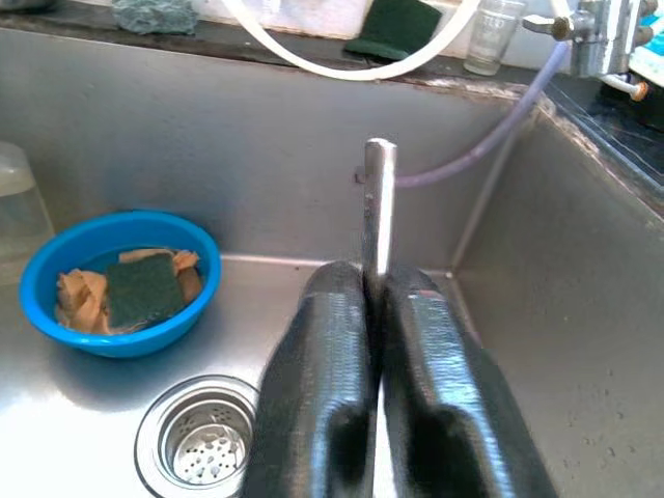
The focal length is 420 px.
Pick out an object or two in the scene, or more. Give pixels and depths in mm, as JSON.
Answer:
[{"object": "crumpled tan cloth", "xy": [78, 295], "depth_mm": 372}, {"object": "flat steel utensil handle", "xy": [379, 213], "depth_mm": 78}, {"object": "small blue plastic bowl", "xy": [120, 286], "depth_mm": 392}]

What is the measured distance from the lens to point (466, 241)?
0.465m

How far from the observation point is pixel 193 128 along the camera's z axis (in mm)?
374

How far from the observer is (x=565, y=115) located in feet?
1.080

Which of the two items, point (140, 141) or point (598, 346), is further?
point (140, 141)

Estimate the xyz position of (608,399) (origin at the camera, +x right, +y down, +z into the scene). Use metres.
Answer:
(0.180, 0.099, 0.264)

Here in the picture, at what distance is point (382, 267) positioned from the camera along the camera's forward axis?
8.1 centimetres

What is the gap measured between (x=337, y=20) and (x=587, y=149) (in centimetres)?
24.0

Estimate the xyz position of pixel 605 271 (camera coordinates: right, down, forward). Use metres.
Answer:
(0.183, 0.016, 0.272)

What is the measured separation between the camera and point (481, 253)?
0.435 metres

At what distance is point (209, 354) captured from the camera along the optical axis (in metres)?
0.386

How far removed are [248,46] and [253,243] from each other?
0.677 ft

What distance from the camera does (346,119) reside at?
37.7 centimetres

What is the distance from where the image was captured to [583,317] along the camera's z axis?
0.948 feet

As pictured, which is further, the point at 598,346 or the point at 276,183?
the point at 276,183

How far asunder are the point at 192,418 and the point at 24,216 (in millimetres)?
244

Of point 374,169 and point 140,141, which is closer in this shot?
point 374,169

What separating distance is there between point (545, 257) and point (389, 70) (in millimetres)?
203
